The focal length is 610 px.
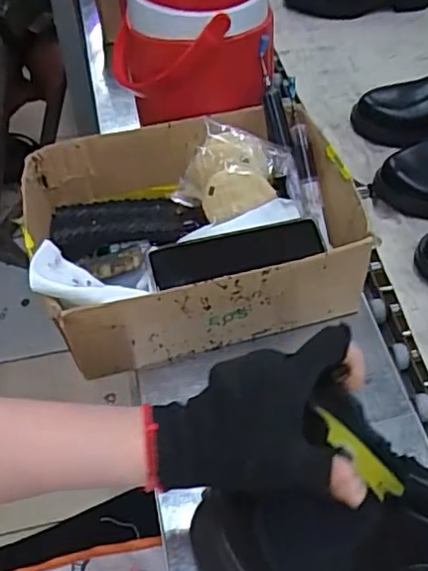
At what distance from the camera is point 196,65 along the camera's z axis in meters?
0.556

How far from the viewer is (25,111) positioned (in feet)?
4.832

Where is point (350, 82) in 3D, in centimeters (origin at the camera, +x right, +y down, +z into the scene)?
(18.3, -27.0, 82.6)

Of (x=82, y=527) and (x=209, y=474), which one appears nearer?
(x=209, y=474)

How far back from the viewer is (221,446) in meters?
0.348

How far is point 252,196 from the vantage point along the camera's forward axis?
60.4cm

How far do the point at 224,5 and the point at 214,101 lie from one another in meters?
0.090

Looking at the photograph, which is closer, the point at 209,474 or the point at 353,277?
the point at 209,474

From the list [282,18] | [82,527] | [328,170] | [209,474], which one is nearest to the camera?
[209,474]

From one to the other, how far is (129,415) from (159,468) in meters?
0.035

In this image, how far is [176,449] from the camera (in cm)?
35.7

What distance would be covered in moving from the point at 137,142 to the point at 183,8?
12.7 centimetres

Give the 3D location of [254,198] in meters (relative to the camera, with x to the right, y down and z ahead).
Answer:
(0.041, -0.085, 0.606)

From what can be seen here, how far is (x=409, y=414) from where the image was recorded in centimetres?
51.3

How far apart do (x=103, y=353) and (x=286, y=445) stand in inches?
8.88

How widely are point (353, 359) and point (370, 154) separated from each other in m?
0.476

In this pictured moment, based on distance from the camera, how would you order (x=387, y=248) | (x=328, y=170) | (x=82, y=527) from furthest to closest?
(x=387, y=248)
(x=328, y=170)
(x=82, y=527)

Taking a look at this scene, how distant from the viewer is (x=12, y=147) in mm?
1613

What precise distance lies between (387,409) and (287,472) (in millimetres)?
227

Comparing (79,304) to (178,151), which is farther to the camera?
(178,151)

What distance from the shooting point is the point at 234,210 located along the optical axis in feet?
1.986

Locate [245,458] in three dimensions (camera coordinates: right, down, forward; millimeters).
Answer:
(18, 97, 337)

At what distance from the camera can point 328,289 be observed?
1.736ft
